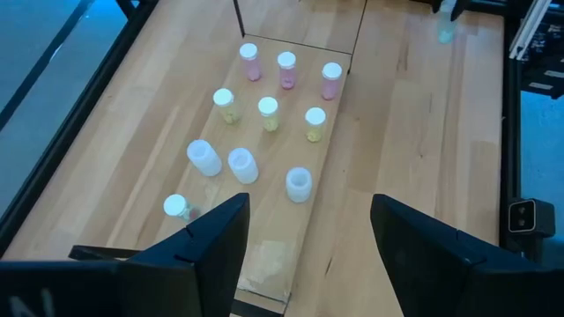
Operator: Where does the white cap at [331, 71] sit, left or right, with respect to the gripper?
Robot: right
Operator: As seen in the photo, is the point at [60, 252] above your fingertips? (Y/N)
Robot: N
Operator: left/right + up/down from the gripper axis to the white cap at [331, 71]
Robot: right: 0.056 m, up: 0.036 m
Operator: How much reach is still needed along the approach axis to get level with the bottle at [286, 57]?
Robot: 0.350 m
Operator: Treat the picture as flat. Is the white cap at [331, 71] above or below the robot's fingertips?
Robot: above
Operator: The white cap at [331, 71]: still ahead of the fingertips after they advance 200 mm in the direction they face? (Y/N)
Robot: Y
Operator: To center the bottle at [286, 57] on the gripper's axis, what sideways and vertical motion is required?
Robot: left: 0.008 m, up: 0.055 m
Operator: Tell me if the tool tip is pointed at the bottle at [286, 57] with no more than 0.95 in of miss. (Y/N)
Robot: N
